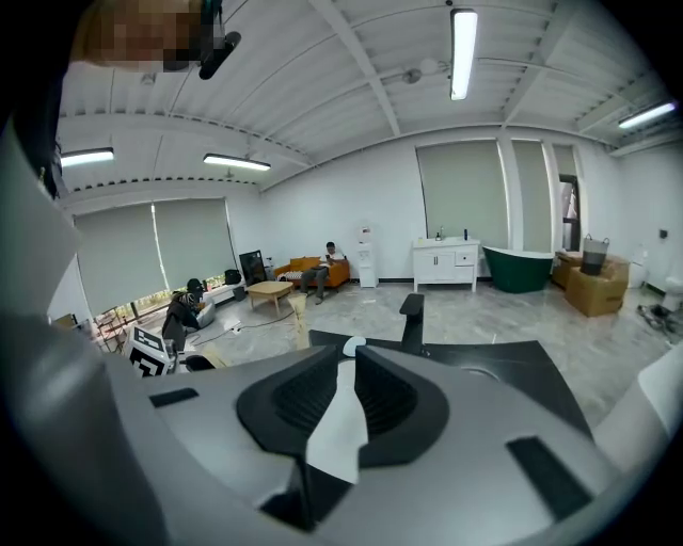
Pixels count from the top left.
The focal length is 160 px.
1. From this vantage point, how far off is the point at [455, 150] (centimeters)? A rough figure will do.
209 cm
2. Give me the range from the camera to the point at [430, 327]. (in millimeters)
1599 mm
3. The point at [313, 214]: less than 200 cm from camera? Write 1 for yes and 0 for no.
0
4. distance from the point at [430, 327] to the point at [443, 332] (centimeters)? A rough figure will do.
15 cm
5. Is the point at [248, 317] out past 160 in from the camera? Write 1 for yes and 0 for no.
0
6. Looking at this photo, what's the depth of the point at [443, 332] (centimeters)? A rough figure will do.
148 cm
